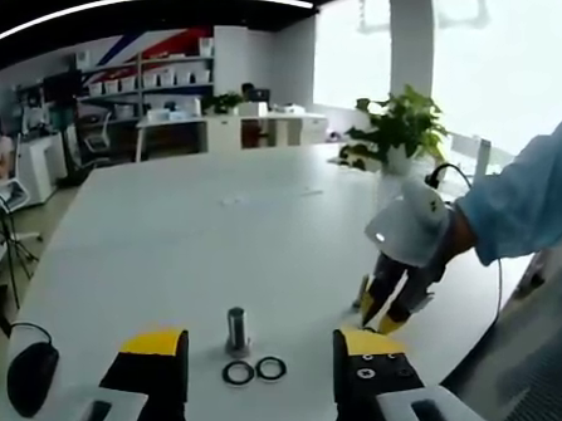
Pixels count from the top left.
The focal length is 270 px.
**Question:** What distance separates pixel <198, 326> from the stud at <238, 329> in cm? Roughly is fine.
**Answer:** 8

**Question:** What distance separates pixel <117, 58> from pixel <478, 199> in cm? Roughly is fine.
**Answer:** 600

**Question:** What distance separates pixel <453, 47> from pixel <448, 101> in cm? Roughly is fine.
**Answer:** 57

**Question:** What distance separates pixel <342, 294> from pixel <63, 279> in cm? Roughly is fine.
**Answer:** 49

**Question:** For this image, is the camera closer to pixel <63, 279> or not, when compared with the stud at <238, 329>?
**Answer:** no

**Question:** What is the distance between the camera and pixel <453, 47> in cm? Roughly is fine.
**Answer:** 180

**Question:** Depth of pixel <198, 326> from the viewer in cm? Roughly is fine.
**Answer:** 32

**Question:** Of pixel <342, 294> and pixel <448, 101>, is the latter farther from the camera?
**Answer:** yes

